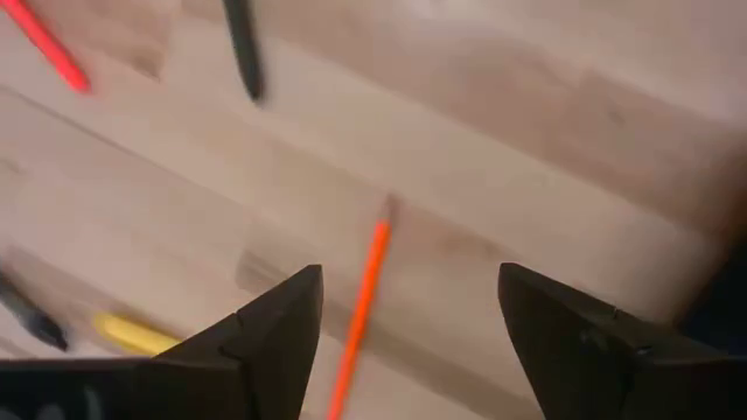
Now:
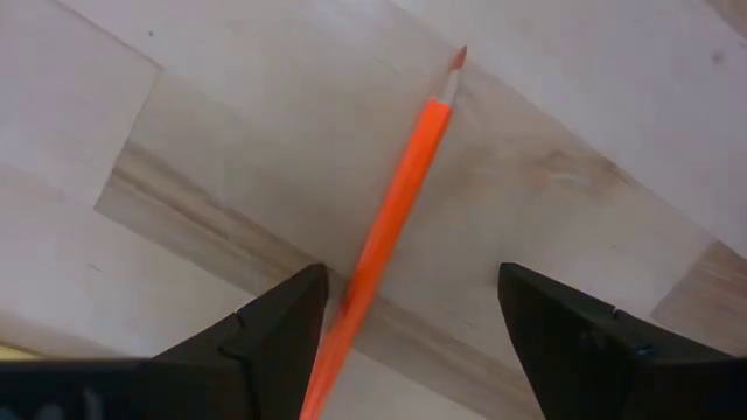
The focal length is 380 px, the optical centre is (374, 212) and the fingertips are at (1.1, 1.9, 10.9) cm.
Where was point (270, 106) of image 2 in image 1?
[306, 228]
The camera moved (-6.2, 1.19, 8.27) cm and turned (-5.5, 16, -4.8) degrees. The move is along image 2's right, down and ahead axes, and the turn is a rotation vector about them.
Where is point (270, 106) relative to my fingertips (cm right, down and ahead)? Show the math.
Same point in image 1: (306, 228)
Lens distortion: small
With the camera's turn undone = (306, 228) rotated by (5.5, -16, 4.8) degrees = (188, 180)
Shift in x = 188 - 270 = -82 px
Pixels from centre = 188 - 374 = -186 px
Depth = (focal length * move right - pixels from centre * move ahead) / shift = (380 * (-6.2) - (-186) * 8.27) / (-82) = (-2356 - (-1538.22)) / (-82) = -817.78 / (-82) = 10.0 cm
Right of the camera = (x - centre x) * depth / focal length = (270 - 374) * 10.0 / 380 = -2.7 cm
Down from the camera = (y - centre y) * depth / focal length = (106 - 212) * 10.0 / 380 = -2.8 cm
From the fingertips = (right, down, depth) - fingertips = (-2.7, -2.8, 10.0) - (1.1, 1.9, 10.9) = (-3.8, -4.7, -0.9) cm
Between the fingers? no
